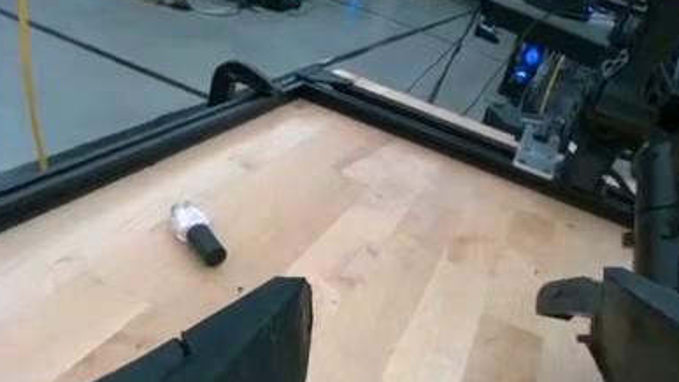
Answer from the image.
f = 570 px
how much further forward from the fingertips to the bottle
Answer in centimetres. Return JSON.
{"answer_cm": 27.4}

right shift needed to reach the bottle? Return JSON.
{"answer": false}

